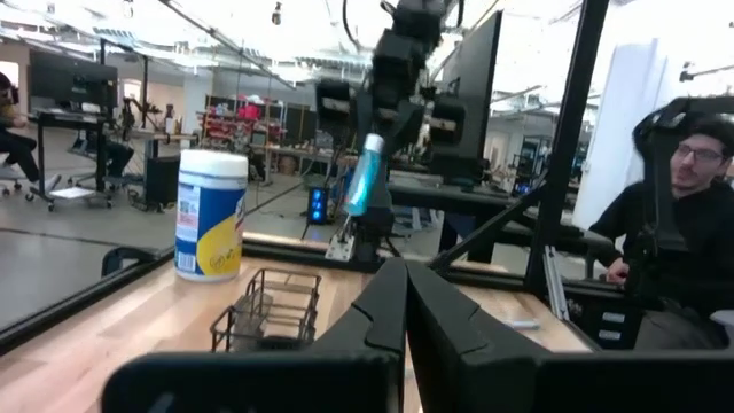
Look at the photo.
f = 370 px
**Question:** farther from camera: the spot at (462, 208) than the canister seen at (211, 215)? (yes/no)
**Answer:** Yes

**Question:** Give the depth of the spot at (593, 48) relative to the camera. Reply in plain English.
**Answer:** In camera coordinates, the spot at (593, 48) has a depth of 51.2 cm.

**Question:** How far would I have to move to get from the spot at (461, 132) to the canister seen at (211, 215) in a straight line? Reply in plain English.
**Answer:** The direct distance between the spot at (461, 132) and the canister seen at (211, 215) works out to 30.9 cm.

